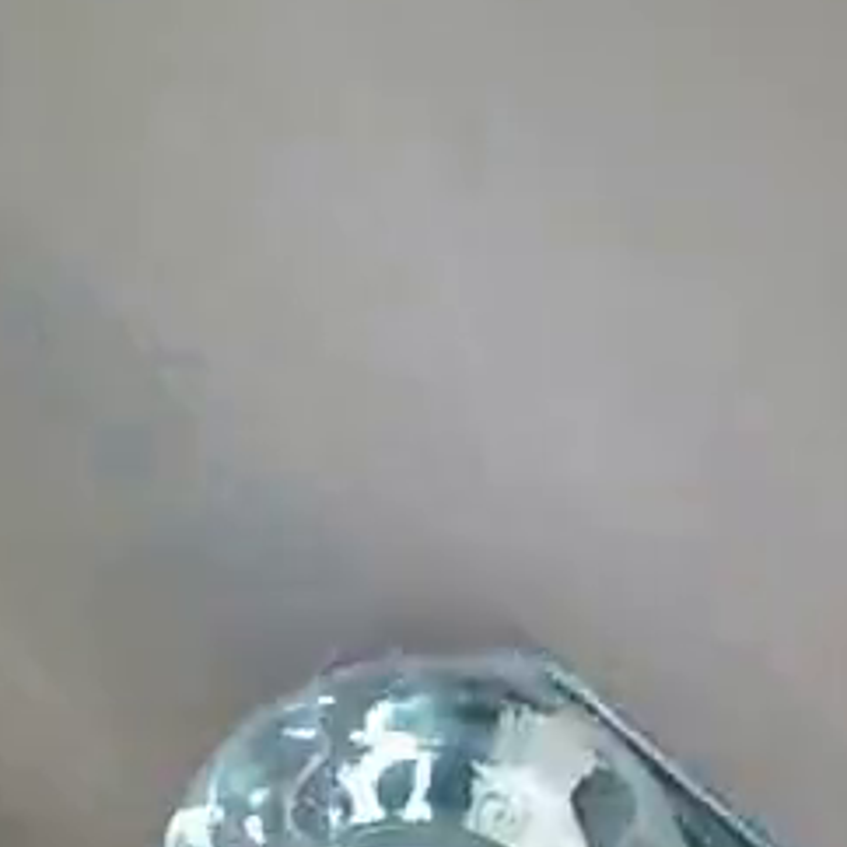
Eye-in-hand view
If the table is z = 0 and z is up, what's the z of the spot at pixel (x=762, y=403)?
It's 0.0 cm up.

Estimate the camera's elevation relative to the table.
It's 36.3 cm up.

